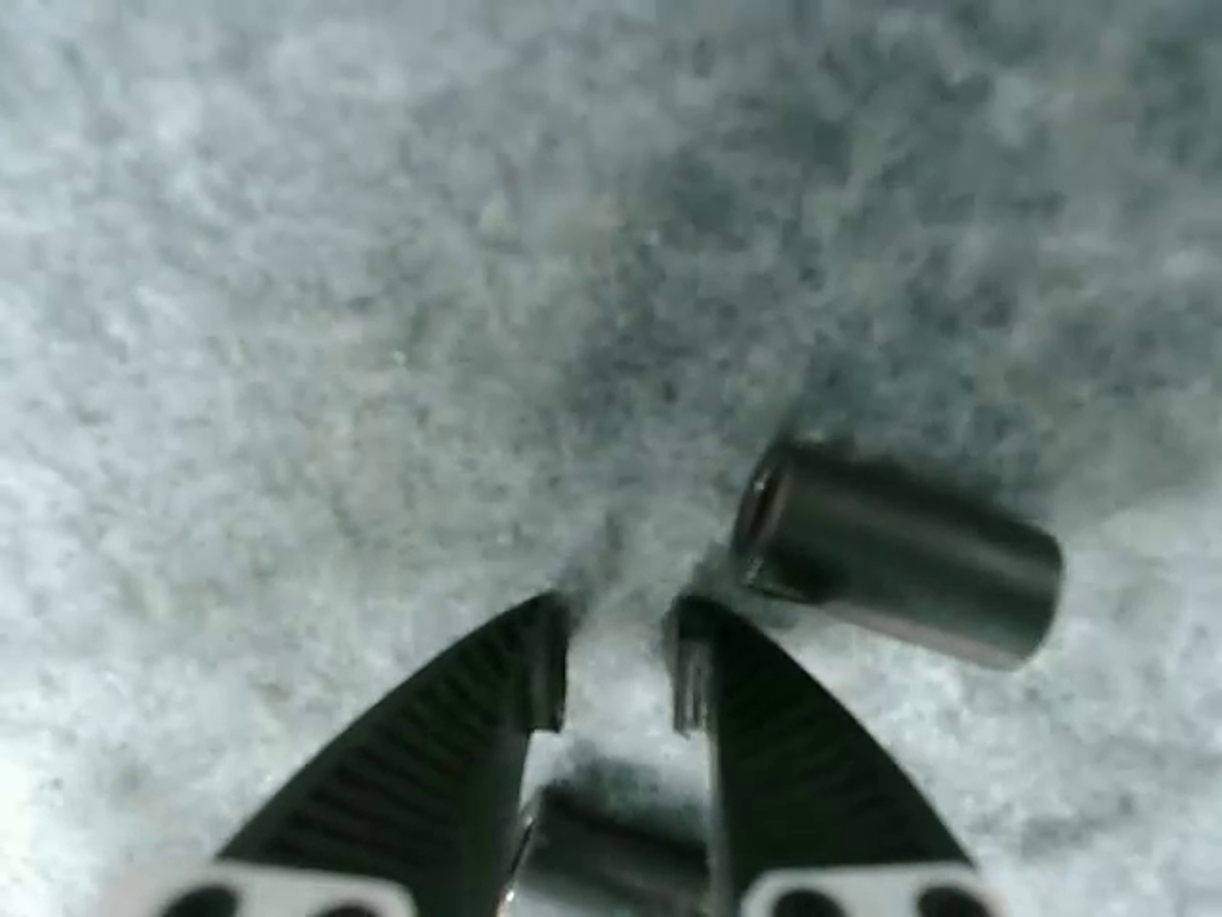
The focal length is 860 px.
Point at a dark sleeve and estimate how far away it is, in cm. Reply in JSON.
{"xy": [898, 551], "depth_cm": 11.4}
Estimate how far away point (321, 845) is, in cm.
8.0
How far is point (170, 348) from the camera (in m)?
0.129
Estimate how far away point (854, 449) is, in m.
0.123
